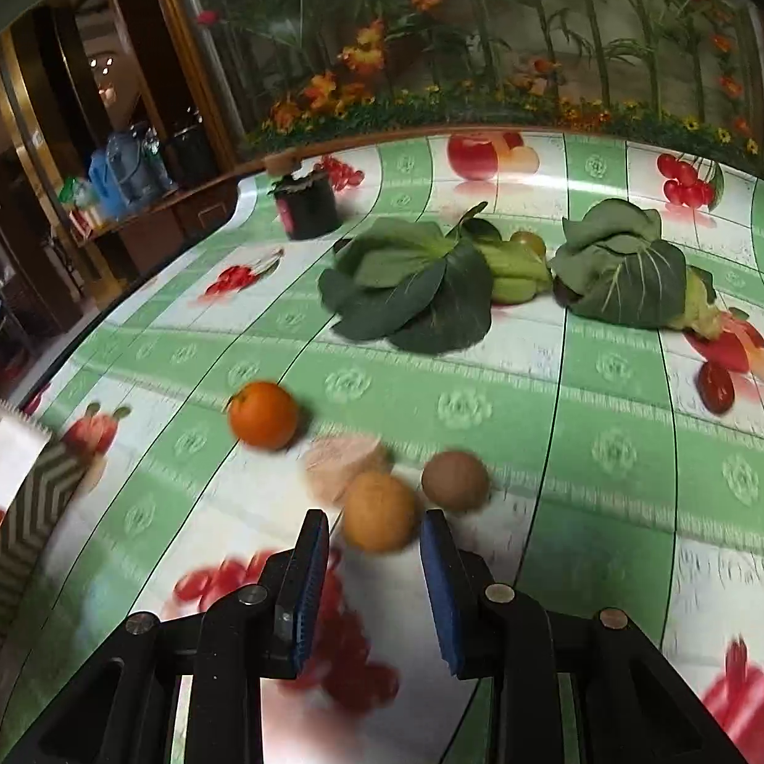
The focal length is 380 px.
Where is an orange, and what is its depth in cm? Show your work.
Pixel: (263, 414)
Edges: (238, 391), (289, 442)
Size in the image = √((289 − 238)² + (442 − 391)²) = 72 px
Real size ≈ 3.1 cm
Depth = focal length × real size / size in the image = 380 × 3.1 / 72 = 16.4 cm
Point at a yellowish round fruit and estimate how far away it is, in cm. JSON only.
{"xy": [379, 511], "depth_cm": 11.5}
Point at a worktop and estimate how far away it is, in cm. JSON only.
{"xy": [612, 420], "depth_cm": 14.1}
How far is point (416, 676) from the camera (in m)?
0.100
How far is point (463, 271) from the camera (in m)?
0.185
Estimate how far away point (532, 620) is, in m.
0.067
